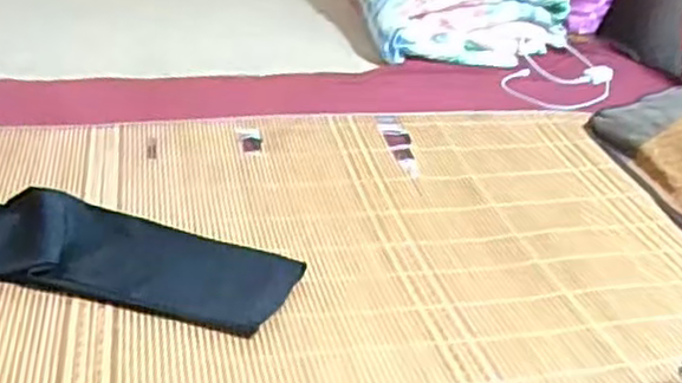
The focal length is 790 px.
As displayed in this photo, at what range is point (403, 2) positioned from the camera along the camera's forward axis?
1560mm

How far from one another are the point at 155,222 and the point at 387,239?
284 mm

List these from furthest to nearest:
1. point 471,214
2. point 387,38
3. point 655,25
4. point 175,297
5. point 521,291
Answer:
point 655,25 → point 387,38 → point 471,214 → point 521,291 → point 175,297

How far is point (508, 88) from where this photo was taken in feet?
4.829

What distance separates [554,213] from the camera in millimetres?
1063

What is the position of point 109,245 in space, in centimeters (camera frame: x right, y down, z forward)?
(-25.9, 6.0, 89.7)

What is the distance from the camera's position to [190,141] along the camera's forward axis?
1.144 m

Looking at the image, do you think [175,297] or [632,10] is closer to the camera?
[175,297]

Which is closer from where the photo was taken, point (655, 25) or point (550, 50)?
point (550, 50)

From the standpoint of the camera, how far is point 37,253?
2.828 feet

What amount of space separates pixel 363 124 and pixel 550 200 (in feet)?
1.045

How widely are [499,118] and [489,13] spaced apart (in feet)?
1.177

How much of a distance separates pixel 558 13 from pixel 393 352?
1083 mm

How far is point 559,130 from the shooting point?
1286 mm

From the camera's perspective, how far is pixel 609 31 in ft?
6.028

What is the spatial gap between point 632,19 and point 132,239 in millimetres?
1342

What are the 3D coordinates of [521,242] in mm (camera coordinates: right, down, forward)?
(226, 64, 989)

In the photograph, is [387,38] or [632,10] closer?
[387,38]

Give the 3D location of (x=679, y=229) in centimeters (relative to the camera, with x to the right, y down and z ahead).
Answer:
(44.9, 5.1, 104.5)

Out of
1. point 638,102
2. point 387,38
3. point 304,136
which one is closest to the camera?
point 304,136

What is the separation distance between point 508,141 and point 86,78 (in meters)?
0.718

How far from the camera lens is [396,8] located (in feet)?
5.089

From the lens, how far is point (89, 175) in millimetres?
1038
